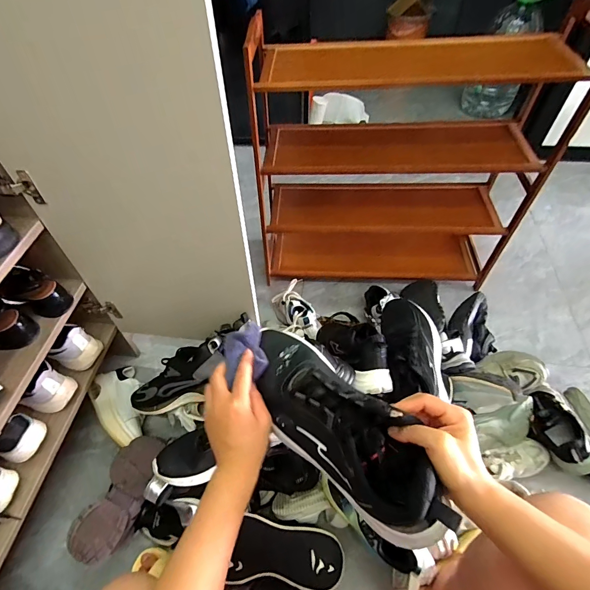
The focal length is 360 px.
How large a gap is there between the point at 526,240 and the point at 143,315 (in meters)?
1.216

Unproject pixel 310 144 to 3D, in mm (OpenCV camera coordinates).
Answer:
(35, -378, 956)

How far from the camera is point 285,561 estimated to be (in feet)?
1.953

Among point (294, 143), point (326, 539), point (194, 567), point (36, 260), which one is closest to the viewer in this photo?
point (194, 567)

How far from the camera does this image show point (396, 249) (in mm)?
1155

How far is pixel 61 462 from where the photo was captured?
0.810 metres

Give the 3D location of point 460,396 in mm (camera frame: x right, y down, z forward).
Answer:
(339, 213, 748)

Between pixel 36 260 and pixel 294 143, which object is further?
pixel 294 143

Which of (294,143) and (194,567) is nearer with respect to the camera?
(194,567)

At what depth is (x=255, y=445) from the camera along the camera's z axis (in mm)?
382

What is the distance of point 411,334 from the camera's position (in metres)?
0.745

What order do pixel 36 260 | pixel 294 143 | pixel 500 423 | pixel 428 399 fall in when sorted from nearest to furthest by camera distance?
1. pixel 428 399
2. pixel 36 260
3. pixel 500 423
4. pixel 294 143

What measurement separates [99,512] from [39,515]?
24.5 centimetres

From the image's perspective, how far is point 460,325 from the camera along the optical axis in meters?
0.974

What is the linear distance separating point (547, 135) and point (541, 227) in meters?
0.389

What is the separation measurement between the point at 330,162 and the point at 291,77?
0.221 metres

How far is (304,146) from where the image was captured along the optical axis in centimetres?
96.1

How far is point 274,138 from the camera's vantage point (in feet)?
3.211

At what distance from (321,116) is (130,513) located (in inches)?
65.32

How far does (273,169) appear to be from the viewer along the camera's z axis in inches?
38.88

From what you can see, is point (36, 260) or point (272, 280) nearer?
point (36, 260)

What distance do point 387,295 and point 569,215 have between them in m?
0.814

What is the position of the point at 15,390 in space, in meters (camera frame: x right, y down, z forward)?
(-0.501, 0.171, 0.588)
